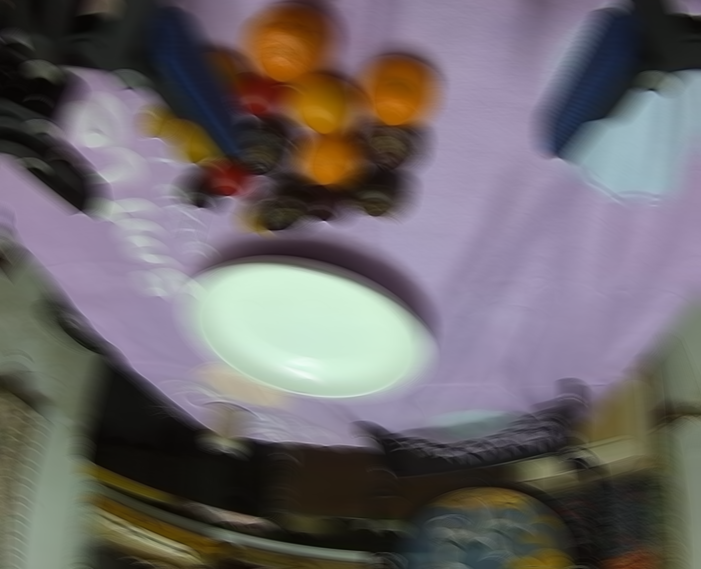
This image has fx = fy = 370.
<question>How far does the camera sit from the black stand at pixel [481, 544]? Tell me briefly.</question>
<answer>0.456 m or so.</answer>
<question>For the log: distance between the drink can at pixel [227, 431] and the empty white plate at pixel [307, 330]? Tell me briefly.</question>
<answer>Approximately 0.372 m.</answer>
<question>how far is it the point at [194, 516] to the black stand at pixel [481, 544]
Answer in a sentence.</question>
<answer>That's roughly 1.303 m.</answer>
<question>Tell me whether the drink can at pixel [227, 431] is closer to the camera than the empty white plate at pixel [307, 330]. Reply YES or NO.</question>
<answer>NO</answer>
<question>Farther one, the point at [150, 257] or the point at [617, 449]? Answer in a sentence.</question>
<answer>The point at [617, 449] is further away.</answer>
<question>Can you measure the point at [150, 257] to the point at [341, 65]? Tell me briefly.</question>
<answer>~0.278 m</answer>
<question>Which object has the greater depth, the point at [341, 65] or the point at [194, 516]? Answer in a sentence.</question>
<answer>I'd go with the point at [194, 516].</answer>
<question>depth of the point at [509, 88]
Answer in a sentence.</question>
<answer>It's 0.181 m away.</answer>
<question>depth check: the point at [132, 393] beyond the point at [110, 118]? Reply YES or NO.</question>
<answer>YES</answer>
